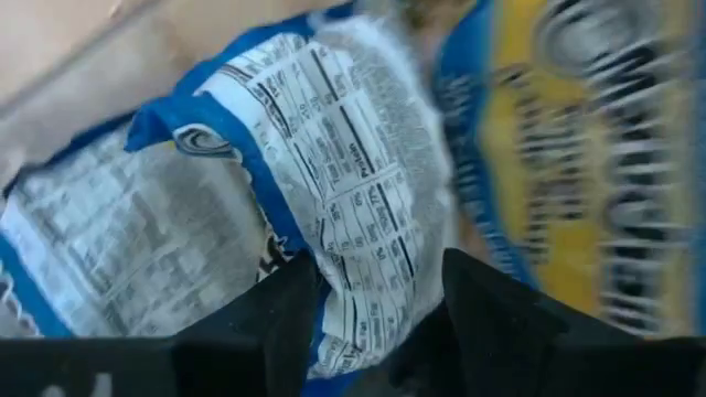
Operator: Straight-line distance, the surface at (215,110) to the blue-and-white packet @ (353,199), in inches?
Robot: It's about 1.7 inches.
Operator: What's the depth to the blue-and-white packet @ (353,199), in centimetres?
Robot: Close to 10.0 centimetres.
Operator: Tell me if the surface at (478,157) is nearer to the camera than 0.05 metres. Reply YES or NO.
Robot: NO.
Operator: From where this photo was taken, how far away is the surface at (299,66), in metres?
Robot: 0.093 metres from the camera.
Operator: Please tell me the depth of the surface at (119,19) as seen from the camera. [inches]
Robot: I'd say 5.9 inches.
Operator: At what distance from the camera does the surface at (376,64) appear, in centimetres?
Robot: Around 10.1 centimetres.
